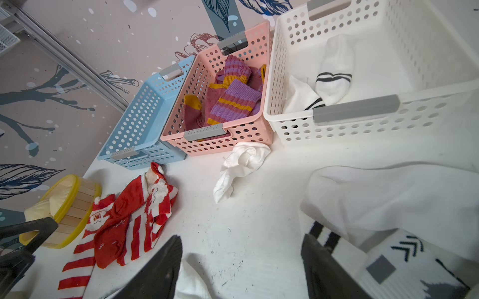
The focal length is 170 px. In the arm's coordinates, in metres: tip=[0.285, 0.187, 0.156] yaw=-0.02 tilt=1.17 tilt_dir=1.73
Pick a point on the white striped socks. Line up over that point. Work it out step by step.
White striped socks: at (389, 197)
Spot straight below the gripper: (290, 269)
Offset right in the picture ≈ 0.122 m
Offset up in the picture ≈ 0.057 m
Picture right, in the arm's axes = (cos(yaw), sin(yaw)) = (cos(-0.02), sin(-0.02)) = (1.000, -0.020)
Picture up, in the arm's axes = (-sin(yaw), cos(yaw)) = (0.020, 1.000)
Move = offset right · picture right + offset up · picture up = 0.122 · (1.000, -0.020) + 0.057 · (0.020, 1.000) = (0.123, 0.055) m
New position = tip + move = (0.285, 0.187) + (0.123, 0.055) = (0.408, 0.242) m
Distance to move = √(0.123² + 0.055²) = 0.135 m
Lined up before moving (within 0.02 m)? 0.135 ≥ 0.02, so no
